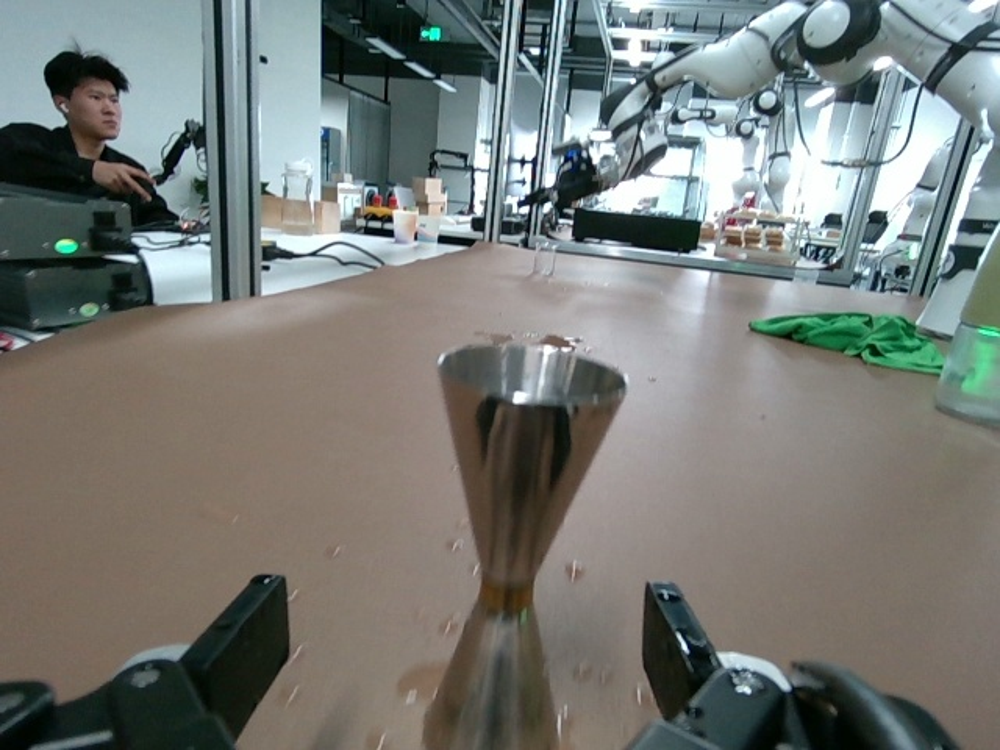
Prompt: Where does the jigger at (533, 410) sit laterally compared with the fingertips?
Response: right by 1.6 centimetres

